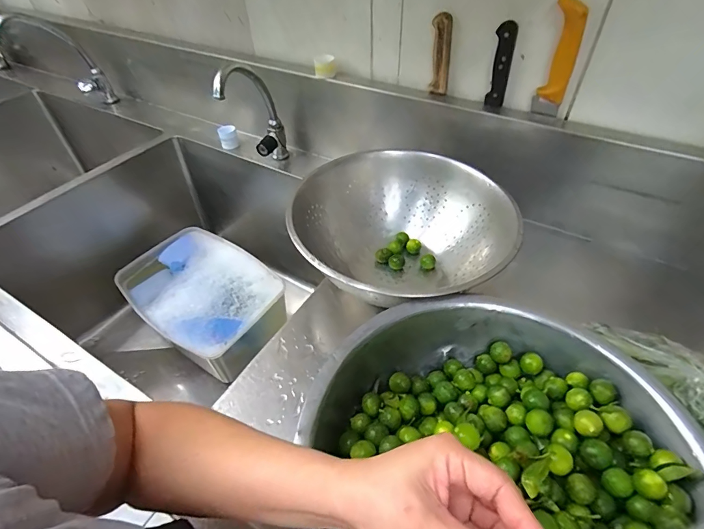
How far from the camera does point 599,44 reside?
1.802 feet

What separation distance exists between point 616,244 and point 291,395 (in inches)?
24.30

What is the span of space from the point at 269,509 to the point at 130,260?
90.7 centimetres

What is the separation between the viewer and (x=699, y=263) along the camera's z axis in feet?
2.080

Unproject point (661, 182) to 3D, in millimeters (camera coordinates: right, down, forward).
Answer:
(500, -133, 636)

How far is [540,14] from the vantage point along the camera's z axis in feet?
1.835

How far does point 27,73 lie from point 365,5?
4.661ft

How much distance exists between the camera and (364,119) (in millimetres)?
852

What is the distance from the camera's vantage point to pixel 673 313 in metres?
0.666

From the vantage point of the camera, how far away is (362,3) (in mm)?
696

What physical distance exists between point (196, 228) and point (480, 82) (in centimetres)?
76.9

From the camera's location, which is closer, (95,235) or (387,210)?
(387,210)

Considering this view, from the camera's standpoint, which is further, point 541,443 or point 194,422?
point 541,443

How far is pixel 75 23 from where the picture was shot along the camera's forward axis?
1121 millimetres

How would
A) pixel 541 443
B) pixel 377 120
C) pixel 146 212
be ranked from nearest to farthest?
pixel 541 443, pixel 377 120, pixel 146 212

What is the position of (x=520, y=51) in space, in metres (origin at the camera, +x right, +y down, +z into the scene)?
(0.258, -0.326, 0.603)

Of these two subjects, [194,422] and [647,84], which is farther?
[647,84]

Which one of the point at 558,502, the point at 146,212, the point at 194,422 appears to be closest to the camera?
the point at 194,422

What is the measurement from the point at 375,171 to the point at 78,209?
683 mm

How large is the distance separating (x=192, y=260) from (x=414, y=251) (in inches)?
23.44

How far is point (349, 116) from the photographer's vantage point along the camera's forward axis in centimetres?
85.5

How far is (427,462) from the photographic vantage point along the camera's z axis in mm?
231

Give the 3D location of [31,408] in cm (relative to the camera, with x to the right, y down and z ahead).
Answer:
(-18.0, 8.1, 22.1)
